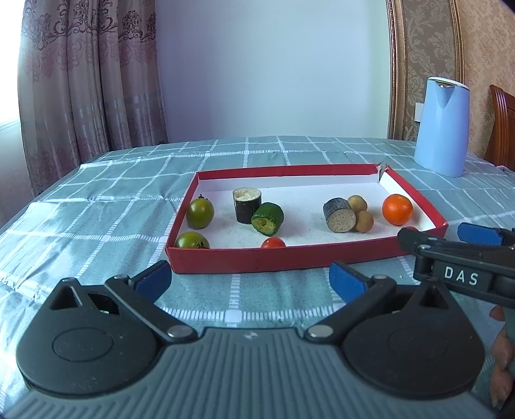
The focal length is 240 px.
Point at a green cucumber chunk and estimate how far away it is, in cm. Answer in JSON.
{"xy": [268, 218], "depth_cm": 26.0}
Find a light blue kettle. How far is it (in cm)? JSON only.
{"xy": [442, 127], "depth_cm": 40.8}
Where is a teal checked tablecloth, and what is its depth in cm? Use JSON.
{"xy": [97, 200], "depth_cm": 37.7}
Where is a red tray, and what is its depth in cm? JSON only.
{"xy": [290, 258], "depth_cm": 21.4}
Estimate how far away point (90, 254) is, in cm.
24.7
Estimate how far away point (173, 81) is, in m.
1.188
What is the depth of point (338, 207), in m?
0.261
